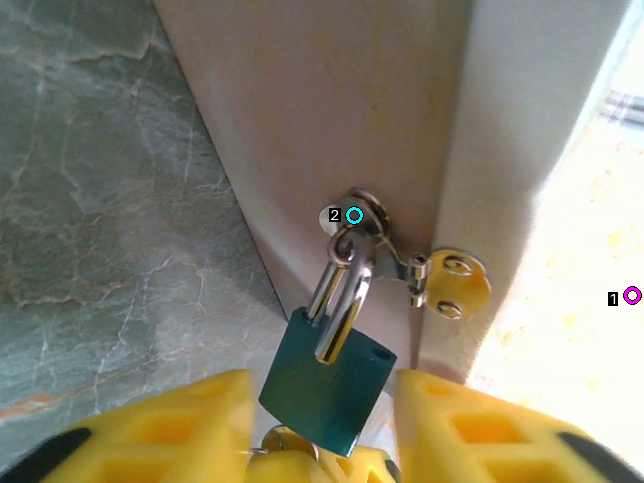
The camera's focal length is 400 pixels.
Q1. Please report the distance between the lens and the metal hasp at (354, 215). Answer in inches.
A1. 3.1

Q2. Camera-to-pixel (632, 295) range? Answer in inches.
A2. 22.4

